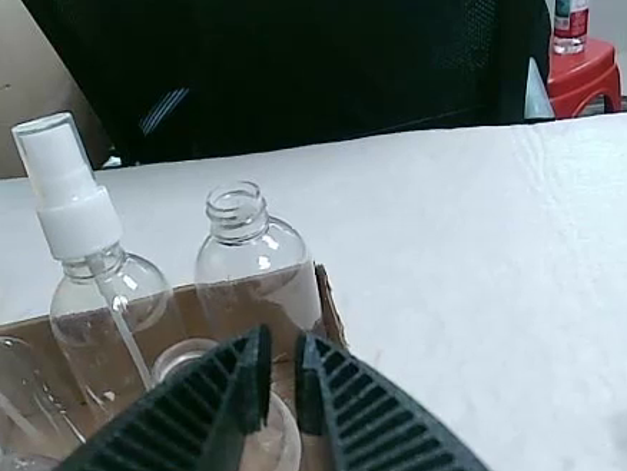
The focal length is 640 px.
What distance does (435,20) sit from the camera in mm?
617

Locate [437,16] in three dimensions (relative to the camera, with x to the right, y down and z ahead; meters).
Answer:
(0.116, -0.205, 0.614)

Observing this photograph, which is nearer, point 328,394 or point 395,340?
point 328,394

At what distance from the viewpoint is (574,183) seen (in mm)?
418

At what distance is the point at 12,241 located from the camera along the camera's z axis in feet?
1.500

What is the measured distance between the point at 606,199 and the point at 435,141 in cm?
13.4

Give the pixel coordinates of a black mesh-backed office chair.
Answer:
[307, 23]

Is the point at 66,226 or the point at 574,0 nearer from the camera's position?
the point at 66,226

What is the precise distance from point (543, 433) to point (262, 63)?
47.5 cm

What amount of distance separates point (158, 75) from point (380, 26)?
0.227 m

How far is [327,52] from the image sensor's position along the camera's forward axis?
2.095 ft

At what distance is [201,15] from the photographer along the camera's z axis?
60.7cm

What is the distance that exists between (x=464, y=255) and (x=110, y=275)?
0.720ft

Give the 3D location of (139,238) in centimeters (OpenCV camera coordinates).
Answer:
(-11.8, 0.2, 43.5)

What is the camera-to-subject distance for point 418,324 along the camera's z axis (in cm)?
33.2

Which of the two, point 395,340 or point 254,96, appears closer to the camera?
point 395,340

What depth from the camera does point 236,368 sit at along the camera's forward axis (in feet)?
0.405

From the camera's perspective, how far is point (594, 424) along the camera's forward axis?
10.60 inches

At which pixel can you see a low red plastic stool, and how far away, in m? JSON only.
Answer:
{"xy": [583, 63], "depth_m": 1.546}
